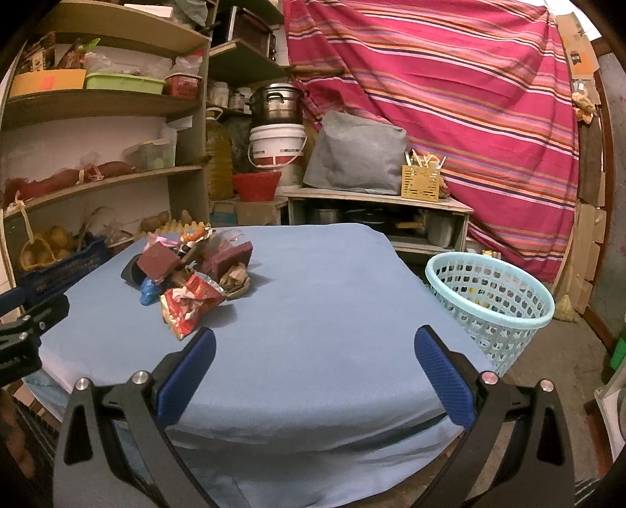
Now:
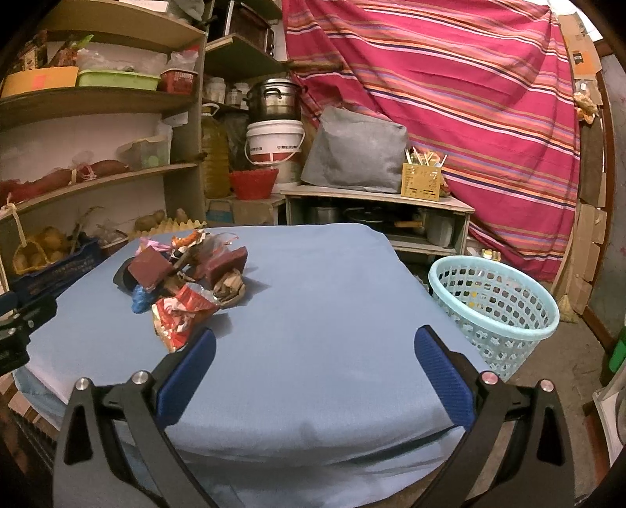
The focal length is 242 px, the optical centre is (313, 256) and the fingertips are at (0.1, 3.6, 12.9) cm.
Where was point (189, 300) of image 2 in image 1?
[197, 288]
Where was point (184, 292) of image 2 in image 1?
[193, 281]
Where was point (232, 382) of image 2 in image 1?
[237, 366]
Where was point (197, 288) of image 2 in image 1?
[205, 278]
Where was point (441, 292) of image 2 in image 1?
[437, 285]
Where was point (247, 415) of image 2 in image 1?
[250, 395]
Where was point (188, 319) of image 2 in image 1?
[196, 307]
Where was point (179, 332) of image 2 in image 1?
[187, 319]
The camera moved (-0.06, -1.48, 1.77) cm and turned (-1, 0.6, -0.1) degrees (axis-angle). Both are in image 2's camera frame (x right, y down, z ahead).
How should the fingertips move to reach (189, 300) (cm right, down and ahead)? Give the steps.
In image 1: (197, 288)
Lens distortion: too large to triangulate
Estimated depth ≈ 22.4 cm
Right of the camera ≈ -12.9 cm
Down from the camera ≈ 4.5 cm
From the fingertips = (right, down, depth) − fingertips = (-12.9, 4.5, 22.4) − (0.1, 3.6, 12.9) = (-13.0, 0.9, 9.5) cm
Between the fingers? no
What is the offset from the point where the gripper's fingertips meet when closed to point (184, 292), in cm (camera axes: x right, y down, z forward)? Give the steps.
In image 1: (193, 281)
Lens distortion: too large to triangulate
Estimated depth ≈ 22.1 cm
Right of the camera ≈ -13.3 cm
Down from the camera ≈ 3.7 cm
From the fingertips = (right, down, depth) − fingertips = (-13.3, 3.7, 22.1) − (0.1, 3.6, 12.9) = (-13.4, 0.1, 9.2) cm
Between the fingers? no
